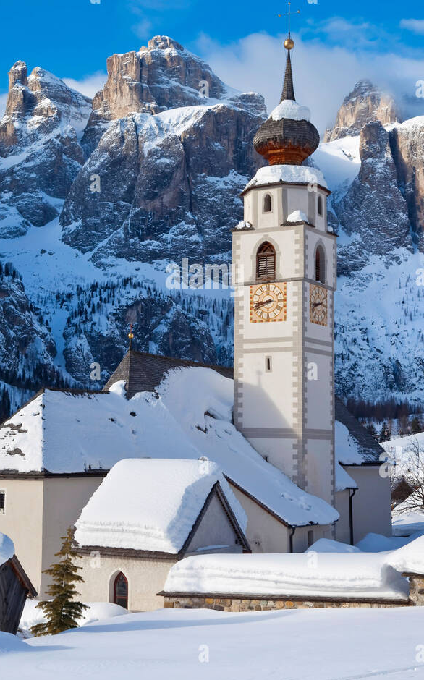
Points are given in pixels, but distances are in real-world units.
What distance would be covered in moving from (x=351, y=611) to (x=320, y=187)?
75.5 feet

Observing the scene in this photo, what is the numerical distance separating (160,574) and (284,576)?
18.3ft

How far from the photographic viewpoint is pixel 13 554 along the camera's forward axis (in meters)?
16.1

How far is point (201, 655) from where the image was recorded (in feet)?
41.8

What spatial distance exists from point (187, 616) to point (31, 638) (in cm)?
308

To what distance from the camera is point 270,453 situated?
34.6 metres

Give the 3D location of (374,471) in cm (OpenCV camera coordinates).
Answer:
(768, 620, 4247)

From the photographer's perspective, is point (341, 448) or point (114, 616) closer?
point (114, 616)

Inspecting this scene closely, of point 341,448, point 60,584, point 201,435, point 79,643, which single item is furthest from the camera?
point 341,448

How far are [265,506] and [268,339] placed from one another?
7529 mm

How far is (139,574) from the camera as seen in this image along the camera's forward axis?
76.4 feet

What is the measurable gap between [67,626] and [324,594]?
5.04 metres

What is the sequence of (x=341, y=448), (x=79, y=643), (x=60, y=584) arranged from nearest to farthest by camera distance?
(x=79, y=643) → (x=60, y=584) → (x=341, y=448)

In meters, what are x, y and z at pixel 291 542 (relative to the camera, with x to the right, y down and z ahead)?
(2.69, 6.89, 30.58)

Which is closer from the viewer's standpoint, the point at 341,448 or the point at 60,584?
the point at 60,584

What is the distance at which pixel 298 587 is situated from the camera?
18.1 metres

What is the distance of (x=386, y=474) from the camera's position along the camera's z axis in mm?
43486

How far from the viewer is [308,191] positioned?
36109 mm

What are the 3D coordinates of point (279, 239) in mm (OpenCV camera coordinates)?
(2694, -3993, 35445)

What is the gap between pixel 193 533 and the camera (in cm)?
2331

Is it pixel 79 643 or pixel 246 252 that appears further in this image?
pixel 246 252

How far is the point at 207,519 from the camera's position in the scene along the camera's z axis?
24.3 m

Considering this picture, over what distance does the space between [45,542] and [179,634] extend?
12167 millimetres
